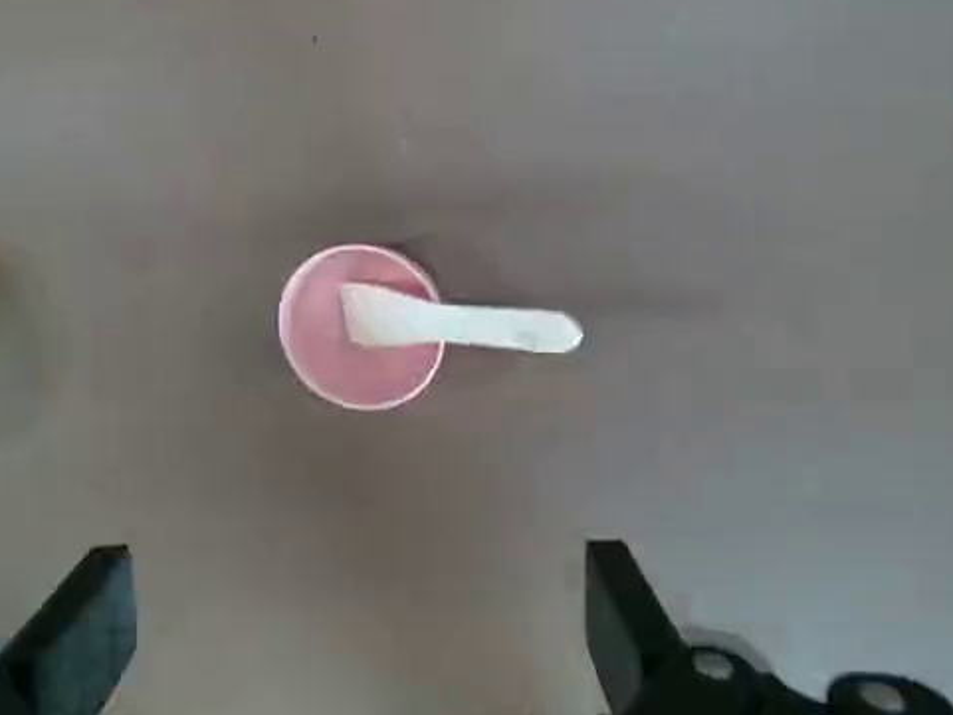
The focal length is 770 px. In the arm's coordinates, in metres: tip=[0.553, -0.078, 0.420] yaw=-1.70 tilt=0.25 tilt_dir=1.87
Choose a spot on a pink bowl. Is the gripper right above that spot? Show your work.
Pink bowl: pixel (355, 377)
Going straight down, the gripper lands at: (529, 229)
Error right in the image ≈ -0.122 m
Error up in the image ≈ -0.108 m
Image right, in the arm's axes = (cos(yaw), sin(yaw)) = (cos(-1.70), sin(-1.70)) = (-0.129, -0.992)
Image up, in the arm's axes = (-sin(yaw), cos(yaw)) = (0.992, -0.129)
Move = error right × image right + error up × image up = -0.122 × (-0.129, -0.992) + (-0.108) × (0.992, -0.129) = (-0.091, 0.135) m
Goal = tip + move = (0.553, -0.078) + (-0.091, 0.135) = (0.462, 0.057) m
Length of the move = √((-0.091)² + 0.135²) = 0.163 m
Lined up (within 0.02 m)? 0.163 ≥ 0.02, so no
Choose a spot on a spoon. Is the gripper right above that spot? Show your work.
Spoon: pixel (381, 317)
Going straight down, the gripper lands at: (529, 229)
Error right in the image ≈ -0.105 m
Error up in the image ≈ -0.066 m
Image right, in the arm's axes = (cos(yaw), sin(yaw)) = (cos(-1.70), sin(-1.70)) = (-0.129, -0.992)
Image up, in the arm's axes = (-sin(yaw), cos(yaw)) = (0.992, -0.129)
Move = error right × image right + error up × image up = -0.105 × (-0.129, -0.992) + (-0.066) × (0.992, -0.129) = (-0.052, 0.113) m
Goal = tip + move = (0.553, -0.078) + (-0.052, 0.113) = (0.501, 0.035) m
Length of the move = √((-0.052)² + 0.113²) = 0.124 m
Lined up (within 0.02 m)? 0.124 ≥ 0.02, so no
